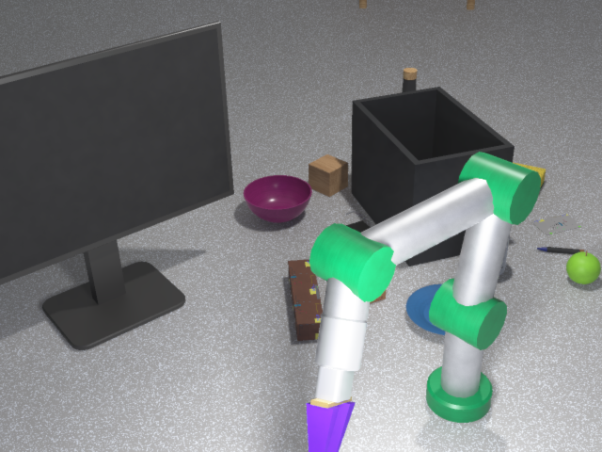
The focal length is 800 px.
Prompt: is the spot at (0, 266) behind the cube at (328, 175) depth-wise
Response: no

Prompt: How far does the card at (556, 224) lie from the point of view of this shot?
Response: 1.65 m

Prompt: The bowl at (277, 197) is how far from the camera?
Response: 1.74 m

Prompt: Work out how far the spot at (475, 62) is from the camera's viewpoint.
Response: 2.41 m

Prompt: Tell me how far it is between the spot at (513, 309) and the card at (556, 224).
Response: 0.31 m

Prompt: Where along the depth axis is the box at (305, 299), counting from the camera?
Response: 1.40 m

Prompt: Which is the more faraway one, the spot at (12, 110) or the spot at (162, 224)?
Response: the spot at (162, 224)

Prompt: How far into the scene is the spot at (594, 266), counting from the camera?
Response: 1.44 m

